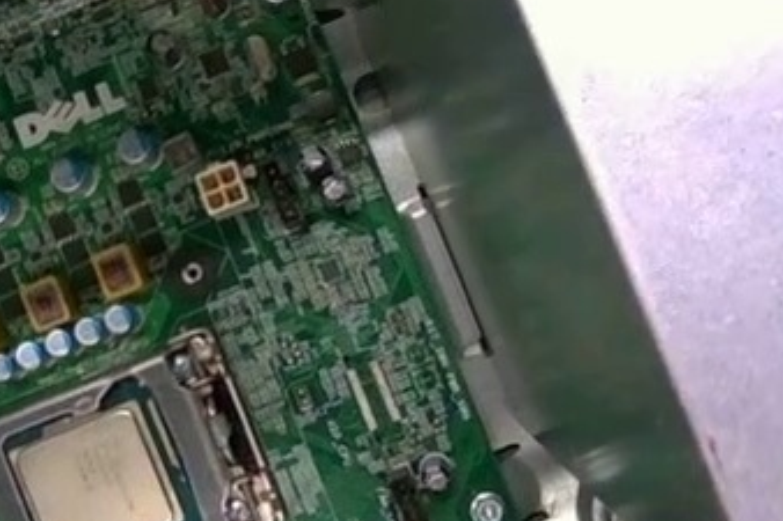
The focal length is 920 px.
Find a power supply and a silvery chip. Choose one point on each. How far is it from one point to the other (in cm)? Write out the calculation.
Power supply: at (728, 214), depth ~ 7.3 cm
Silvery chip: at (103, 480), depth ~ 21.0 cm
Difference in the image plane ~ 10.2 cm
Depth difference = 21.0 - 7.3 = 13.7 cm
Total distance = sqrt(difference in the image plane**2 + depth difference**2) = sqrt(10.2**2 + 13.7**2) = 17.1 cm
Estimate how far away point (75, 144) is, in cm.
21.8
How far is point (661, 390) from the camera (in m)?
0.078
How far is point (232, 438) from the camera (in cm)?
21.1
